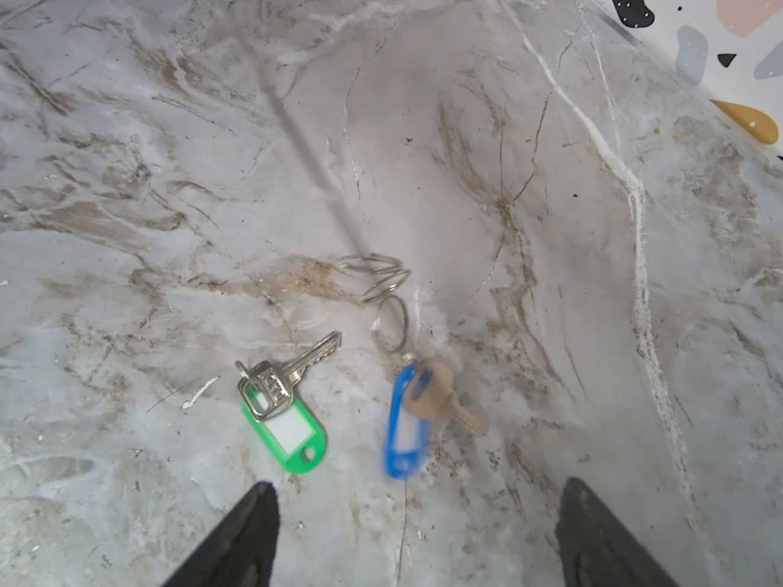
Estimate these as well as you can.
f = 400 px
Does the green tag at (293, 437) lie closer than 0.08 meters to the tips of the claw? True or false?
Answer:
false
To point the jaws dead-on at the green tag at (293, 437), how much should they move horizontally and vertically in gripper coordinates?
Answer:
left: 0.057 meters and down: 0.064 meters
